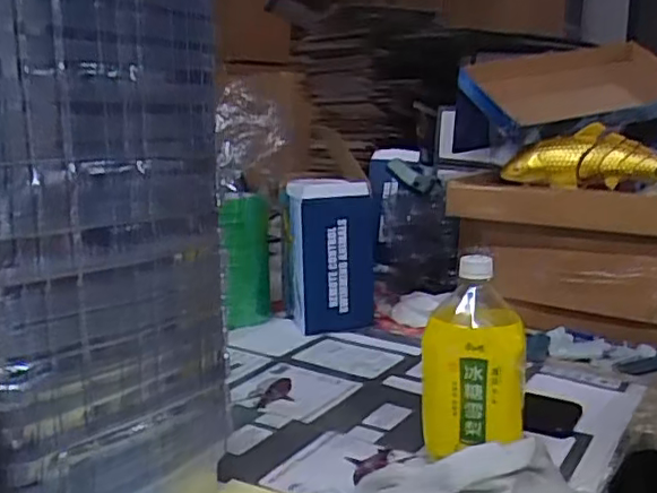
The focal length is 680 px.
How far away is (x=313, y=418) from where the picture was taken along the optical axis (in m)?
0.757

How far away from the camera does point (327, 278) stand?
1008mm

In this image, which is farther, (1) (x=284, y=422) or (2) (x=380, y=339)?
(2) (x=380, y=339)

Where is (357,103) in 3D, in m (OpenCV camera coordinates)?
(0.059, -0.283, 1.339)

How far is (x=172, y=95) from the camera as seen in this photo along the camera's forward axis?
1.597 ft

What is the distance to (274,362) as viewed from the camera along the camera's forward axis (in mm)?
921

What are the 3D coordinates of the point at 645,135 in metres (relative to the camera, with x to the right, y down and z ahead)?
(0.525, -0.185, 1.094)

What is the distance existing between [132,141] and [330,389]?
1.518 ft

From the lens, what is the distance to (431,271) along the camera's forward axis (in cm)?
121.2

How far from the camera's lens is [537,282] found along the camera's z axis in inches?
39.96

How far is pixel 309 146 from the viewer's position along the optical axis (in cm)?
144.0

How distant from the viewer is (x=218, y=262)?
549 mm

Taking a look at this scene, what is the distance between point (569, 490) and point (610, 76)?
2.870ft

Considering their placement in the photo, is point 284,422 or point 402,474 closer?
point 402,474

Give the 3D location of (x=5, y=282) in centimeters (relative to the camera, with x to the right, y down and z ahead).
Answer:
(-19.3, 2.1, 41.9)

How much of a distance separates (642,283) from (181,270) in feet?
2.274

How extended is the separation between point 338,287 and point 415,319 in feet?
0.465

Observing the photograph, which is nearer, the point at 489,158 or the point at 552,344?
the point at 552,344

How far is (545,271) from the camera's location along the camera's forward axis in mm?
1008

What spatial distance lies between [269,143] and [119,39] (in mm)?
563

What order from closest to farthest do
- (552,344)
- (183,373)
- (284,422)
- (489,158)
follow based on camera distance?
(183,373)
(284,422)
(552,344)
(489,158)

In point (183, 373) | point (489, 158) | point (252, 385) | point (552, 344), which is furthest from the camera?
point (489, 158)

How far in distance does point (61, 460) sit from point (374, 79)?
981mm
